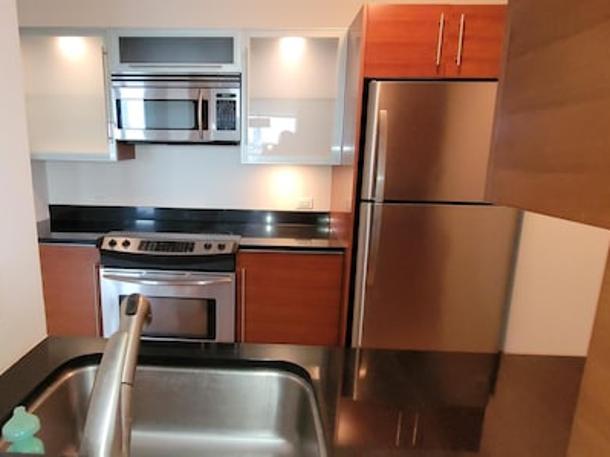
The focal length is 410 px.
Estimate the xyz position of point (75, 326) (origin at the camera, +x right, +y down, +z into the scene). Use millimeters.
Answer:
(-1373, 585, 2298)

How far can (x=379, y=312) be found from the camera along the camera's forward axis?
218 cm

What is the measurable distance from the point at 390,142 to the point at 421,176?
0.71 feet

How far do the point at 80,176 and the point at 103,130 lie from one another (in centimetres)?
48

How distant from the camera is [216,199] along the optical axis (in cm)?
277

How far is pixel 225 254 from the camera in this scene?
2.25 m

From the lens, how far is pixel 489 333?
2.30m

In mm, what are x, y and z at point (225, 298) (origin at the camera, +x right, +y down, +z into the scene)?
(-462, 402, 2305)

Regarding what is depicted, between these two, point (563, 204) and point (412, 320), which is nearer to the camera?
point (563, 204)

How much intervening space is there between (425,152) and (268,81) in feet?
3.41

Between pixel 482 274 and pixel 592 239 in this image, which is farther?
pixel 482 274

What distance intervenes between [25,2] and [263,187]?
1841 millimetres

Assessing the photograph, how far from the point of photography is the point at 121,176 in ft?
8.84

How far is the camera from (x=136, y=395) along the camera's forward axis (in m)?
0.96

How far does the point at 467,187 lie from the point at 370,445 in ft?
5.14

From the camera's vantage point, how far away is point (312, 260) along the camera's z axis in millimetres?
2318

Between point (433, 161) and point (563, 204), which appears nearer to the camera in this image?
point (563, 204)

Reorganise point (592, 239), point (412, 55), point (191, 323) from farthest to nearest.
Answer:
point (191, 323), point (412, 55), point (592, 239)

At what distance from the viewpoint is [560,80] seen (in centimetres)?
62

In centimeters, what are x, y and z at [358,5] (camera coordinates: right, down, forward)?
(30, -133, 250)

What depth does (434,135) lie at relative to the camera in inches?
78.6

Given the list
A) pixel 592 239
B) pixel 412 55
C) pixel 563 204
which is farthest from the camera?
pixel 412 55

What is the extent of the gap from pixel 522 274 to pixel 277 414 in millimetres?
1659
